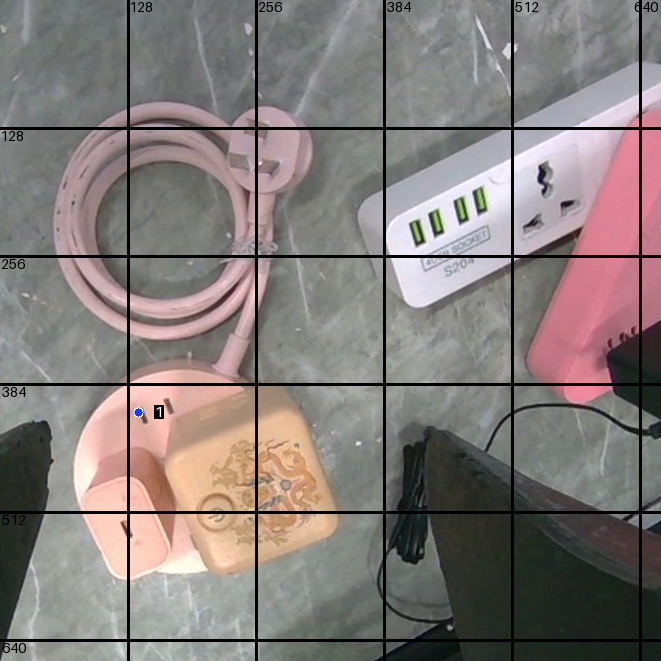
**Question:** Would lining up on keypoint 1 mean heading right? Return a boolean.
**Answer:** False

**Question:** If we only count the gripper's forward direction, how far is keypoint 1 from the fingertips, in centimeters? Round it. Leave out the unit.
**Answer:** 9

